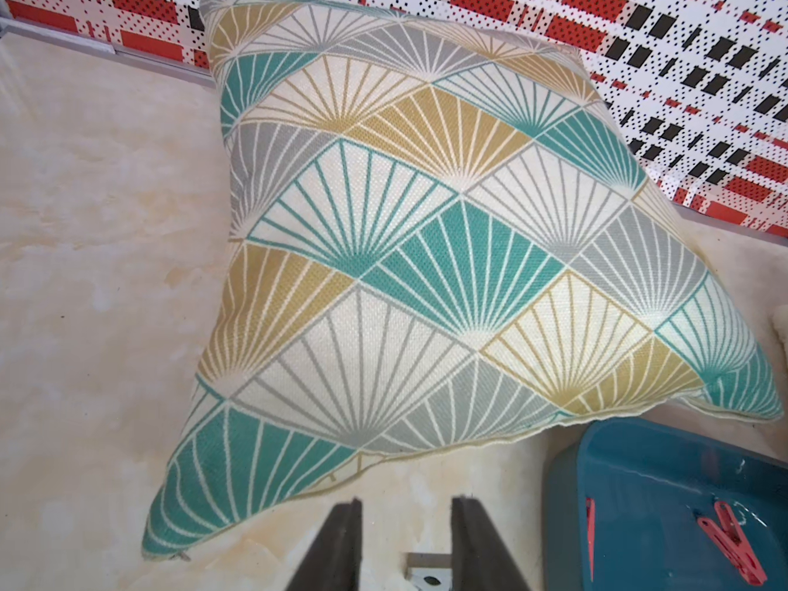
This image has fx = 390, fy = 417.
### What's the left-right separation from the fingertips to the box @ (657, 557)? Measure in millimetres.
Maybe 202 mm to the right.

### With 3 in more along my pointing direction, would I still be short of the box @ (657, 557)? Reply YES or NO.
YES

